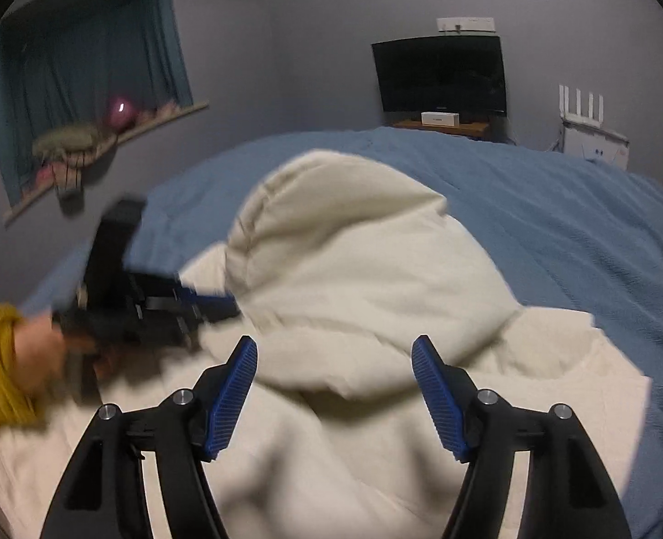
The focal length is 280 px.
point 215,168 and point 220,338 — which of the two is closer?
point 220,338

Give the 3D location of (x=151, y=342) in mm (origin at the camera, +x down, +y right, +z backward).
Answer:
(55, -138, -178)

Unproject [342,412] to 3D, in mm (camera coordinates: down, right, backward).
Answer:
(98, 7, -175)

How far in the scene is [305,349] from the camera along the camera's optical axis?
18.2 centimetres

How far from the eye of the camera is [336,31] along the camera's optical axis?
53.31 inches

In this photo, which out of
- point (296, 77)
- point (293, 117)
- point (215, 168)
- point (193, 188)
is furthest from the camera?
point (293, 117)

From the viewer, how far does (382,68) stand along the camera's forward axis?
4.097 ft

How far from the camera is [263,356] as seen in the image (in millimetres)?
189

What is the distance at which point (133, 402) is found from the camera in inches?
7.48

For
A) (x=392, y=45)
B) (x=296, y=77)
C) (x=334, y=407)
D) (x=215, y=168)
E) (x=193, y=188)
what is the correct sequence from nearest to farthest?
(x=334, y=407) → (x=193, y=188) → (x=215, y=168) → (x=392, y=45) → (x=296, y=77)

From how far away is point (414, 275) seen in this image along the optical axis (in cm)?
20.0

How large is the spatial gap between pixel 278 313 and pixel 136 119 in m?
2.219

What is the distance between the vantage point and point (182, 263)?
421mm

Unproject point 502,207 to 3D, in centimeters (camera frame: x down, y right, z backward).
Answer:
(-9.6, 26.3, -36.9)

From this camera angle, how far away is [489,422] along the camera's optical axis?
60 millimetres

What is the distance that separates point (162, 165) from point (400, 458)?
6.242 ft

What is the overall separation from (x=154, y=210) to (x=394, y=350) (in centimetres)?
68.2

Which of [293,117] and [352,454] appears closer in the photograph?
[352,454]

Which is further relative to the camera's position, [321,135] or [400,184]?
[321,135]

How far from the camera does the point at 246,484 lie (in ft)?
0.412

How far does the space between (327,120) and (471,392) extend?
2107 mm

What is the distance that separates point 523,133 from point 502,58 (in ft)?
1.331

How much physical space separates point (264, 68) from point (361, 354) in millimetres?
2361
